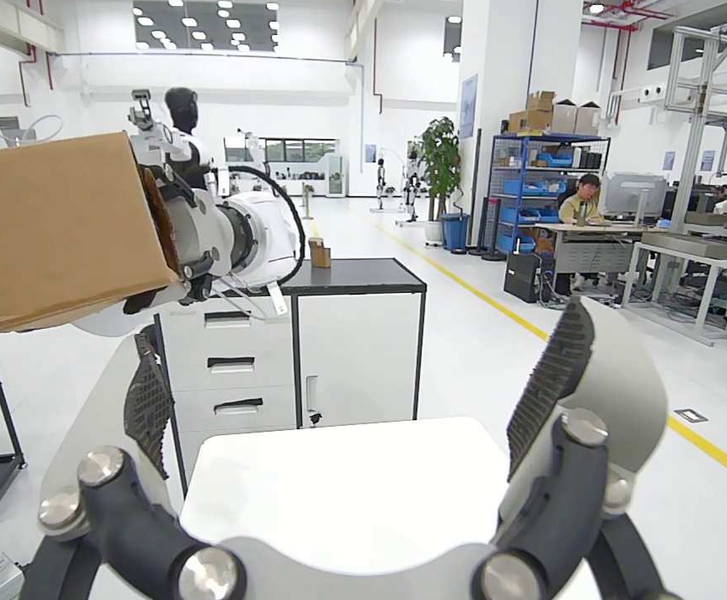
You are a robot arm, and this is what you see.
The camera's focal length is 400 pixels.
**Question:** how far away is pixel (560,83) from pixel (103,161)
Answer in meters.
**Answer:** Approximately 5.55 m

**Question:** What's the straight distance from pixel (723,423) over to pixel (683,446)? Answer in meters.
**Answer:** Approximately 0.40 m

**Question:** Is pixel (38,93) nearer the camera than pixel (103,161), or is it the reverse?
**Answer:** Pixel (103,161)

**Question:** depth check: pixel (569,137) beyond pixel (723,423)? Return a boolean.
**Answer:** True

